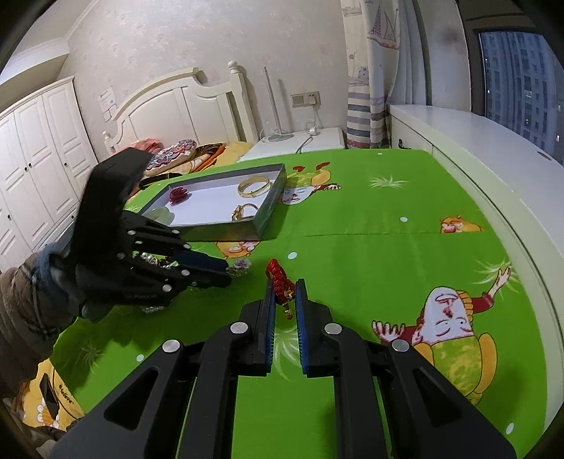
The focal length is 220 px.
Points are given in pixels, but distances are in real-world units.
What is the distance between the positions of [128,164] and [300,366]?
196 millimetres

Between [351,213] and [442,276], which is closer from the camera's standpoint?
[442,276]

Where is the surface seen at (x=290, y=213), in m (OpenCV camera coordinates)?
(0.010, -0.027, 0.301)

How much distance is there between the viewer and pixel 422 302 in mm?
155

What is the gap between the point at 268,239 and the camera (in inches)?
10.52

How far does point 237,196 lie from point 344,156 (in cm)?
23.5

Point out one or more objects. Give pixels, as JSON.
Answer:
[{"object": "white windowsill", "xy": [476, 141]}, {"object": "red cord bracelet", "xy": [279, 274]}]

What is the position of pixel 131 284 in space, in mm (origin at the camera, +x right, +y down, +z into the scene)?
(-116, 39, 133)

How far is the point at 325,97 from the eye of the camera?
109.6 cm

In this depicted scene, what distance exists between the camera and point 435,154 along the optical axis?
1.150ft

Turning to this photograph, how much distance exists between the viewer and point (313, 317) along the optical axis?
3.42 inches

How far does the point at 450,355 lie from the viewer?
0.111 meters

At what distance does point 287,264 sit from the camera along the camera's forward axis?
0.229 m

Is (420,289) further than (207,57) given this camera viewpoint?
No

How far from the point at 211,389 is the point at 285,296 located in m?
0.088

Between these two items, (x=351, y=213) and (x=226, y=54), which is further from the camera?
(x=226, y=54)

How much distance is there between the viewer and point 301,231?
0.265 metres

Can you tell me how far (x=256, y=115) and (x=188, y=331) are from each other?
53.83 inches
